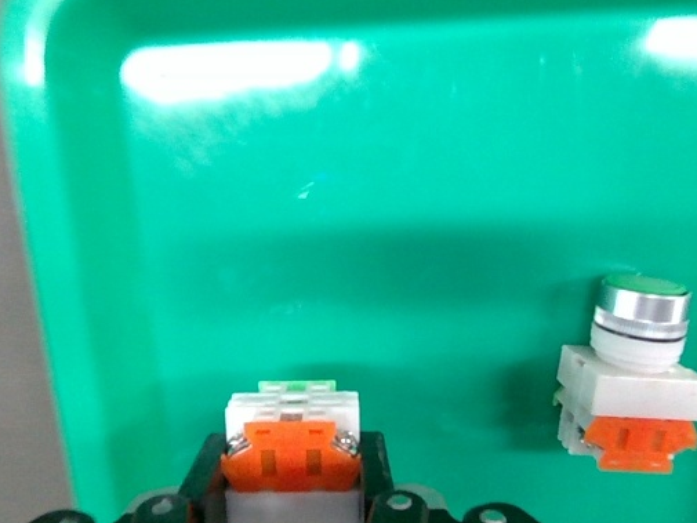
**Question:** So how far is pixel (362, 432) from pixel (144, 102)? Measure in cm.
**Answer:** 13.0 cm.

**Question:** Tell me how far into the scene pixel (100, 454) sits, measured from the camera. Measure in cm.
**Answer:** 17.4 cm.

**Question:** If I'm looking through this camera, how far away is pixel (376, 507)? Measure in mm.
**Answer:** 114 mm.

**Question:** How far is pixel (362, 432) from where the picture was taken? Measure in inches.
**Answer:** 6.2 in.

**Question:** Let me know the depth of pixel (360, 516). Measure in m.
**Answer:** 0.137 m.

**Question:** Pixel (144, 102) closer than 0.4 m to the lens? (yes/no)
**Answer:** Yes.

